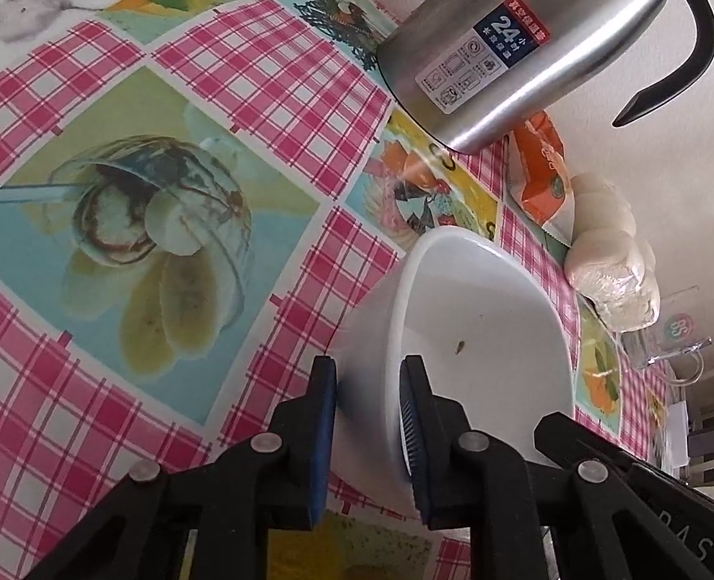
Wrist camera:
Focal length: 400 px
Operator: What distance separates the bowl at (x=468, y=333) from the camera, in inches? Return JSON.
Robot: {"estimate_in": 7.2}
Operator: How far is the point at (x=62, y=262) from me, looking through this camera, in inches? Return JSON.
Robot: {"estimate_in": 4.2}
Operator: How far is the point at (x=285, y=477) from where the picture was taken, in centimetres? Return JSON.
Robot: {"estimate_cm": 7.3}
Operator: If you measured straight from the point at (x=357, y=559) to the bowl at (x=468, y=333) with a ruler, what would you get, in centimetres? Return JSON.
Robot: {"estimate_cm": 11.6}
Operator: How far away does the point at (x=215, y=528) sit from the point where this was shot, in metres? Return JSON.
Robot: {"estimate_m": 0.054}
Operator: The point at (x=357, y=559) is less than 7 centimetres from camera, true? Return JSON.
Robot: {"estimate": false}
